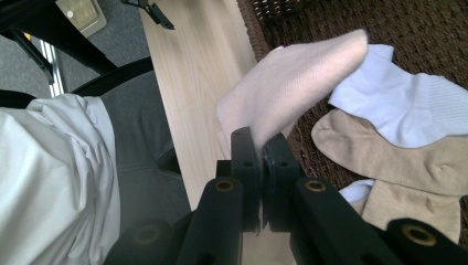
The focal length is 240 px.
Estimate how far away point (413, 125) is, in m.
0.26
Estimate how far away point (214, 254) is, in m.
0.05
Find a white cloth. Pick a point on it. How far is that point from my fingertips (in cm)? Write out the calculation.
Where the fingertips would meet: pixel (252, 146), depth ≈ 11.2 cm
White cloth: pixel (413, 105), depth ≈ 26.7 cm
Forward = object depth - fingertip depth = 26.7 - 11.2 = 15.5 cm
Right of the fingertips ≈ 19.3 cm
Down from the fingertips ≈ -3.7 cm
Distance = √(forward² + right² + down²) = √(15.5² + 19.3² + (-3.7)²) = 25.0 cm
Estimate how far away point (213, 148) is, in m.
0.34
